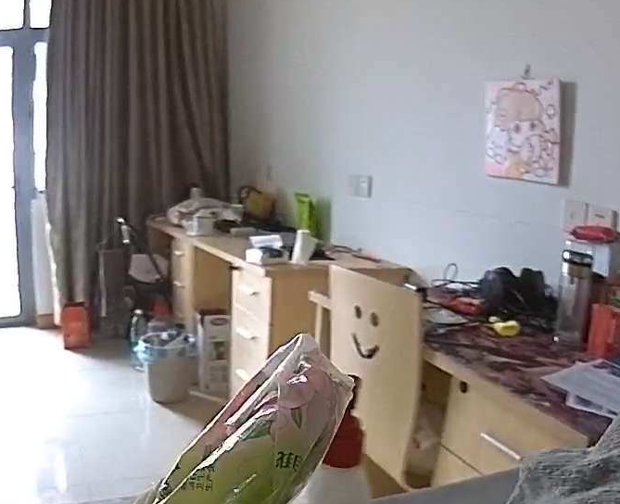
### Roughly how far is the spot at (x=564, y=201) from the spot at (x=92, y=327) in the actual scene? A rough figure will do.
Around 283 cm.

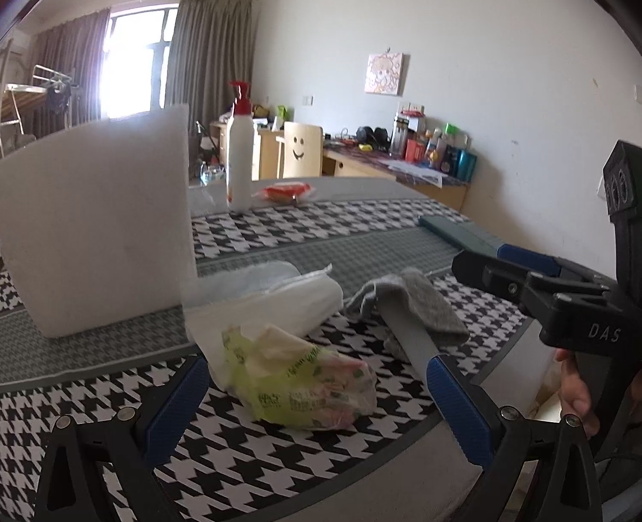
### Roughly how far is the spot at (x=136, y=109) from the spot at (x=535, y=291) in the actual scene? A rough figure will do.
Around 405 cm.

